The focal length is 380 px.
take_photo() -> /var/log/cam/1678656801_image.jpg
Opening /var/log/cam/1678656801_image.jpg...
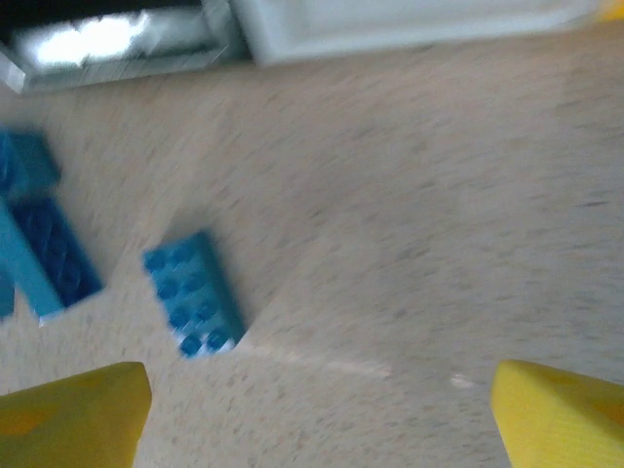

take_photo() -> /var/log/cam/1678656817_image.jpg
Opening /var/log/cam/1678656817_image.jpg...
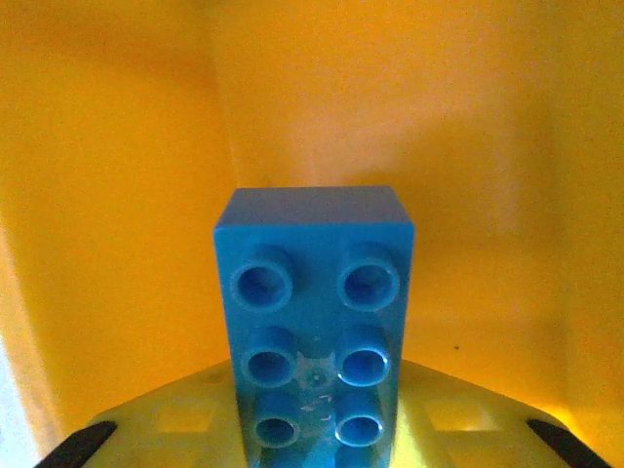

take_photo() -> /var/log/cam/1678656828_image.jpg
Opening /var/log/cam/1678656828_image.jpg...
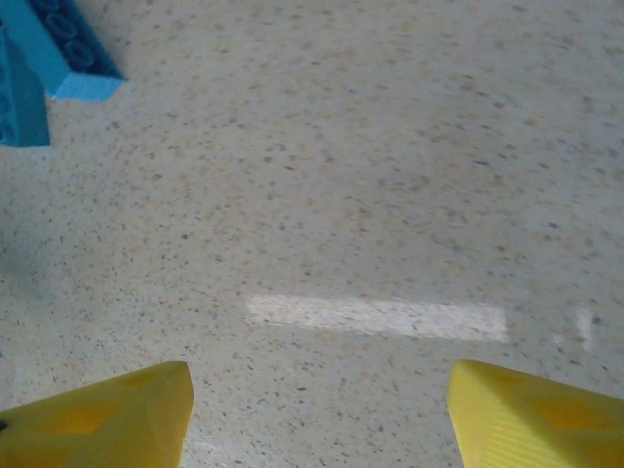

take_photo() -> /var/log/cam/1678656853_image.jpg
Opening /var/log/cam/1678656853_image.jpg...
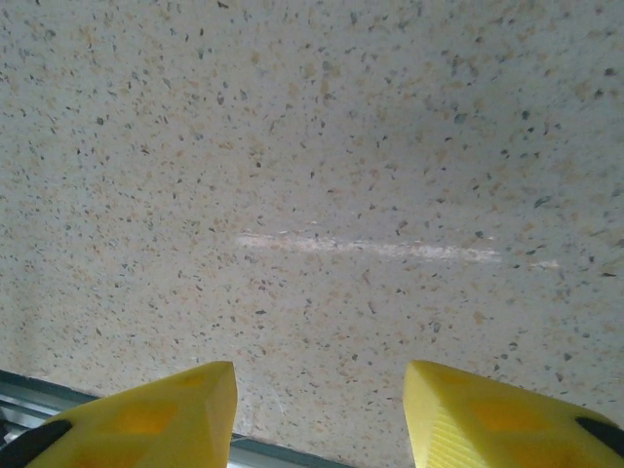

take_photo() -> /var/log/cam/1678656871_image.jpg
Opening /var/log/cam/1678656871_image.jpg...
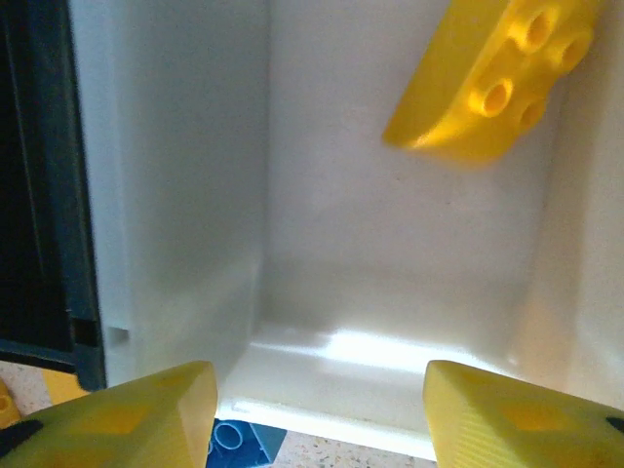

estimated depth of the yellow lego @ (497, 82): 103 millimetres
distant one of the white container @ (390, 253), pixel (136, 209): the white container @ (390, 253)
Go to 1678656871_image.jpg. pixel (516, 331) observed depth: 138 millimetres
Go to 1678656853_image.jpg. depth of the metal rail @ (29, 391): 315 millimetres
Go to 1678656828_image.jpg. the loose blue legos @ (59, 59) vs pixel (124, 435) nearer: pixel (124, 435)
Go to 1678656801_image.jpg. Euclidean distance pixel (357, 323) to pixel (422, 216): 66 millimetres
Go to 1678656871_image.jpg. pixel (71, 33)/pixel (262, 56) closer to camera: pixel (71, 33)
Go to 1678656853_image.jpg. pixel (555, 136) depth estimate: 110 millimetres
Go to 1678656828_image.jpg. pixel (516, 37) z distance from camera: 140 millimetres
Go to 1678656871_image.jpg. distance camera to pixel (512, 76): 105 millimetres
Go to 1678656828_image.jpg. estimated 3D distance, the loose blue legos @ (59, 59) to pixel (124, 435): 185 millimetres
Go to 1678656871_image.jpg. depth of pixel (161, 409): 67 millimetres
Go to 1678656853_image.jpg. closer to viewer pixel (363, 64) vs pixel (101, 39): pixel (363, 64)
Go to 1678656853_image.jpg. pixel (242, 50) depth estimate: 130 millimetres
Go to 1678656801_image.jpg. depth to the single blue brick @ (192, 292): 194 millimetres
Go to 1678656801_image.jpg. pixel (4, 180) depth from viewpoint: 197 millimetres
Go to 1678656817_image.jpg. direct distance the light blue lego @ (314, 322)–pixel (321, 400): 18 millimetres
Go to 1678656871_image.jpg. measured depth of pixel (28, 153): 159 millimetres
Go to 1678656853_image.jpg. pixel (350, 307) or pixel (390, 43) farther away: pixel (350, 307)
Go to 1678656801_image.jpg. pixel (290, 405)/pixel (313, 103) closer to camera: pixel (313, 103)
